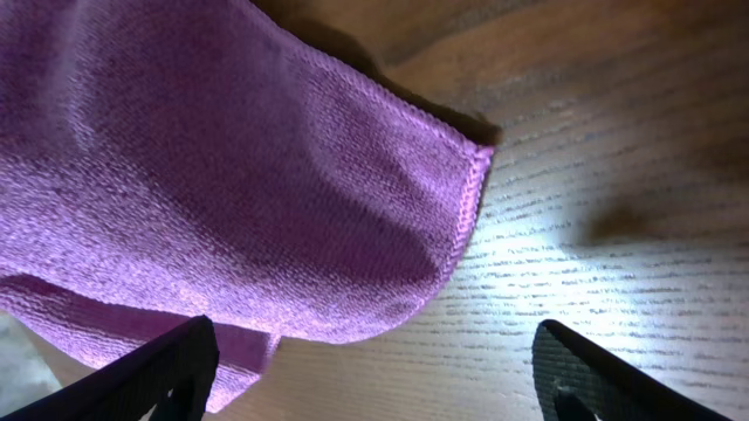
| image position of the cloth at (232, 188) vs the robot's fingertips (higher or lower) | higher |
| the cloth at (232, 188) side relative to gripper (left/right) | left |
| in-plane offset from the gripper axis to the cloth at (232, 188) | left 4.0 cm, up 3.1 cm |
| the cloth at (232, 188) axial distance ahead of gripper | 3.0 cm |
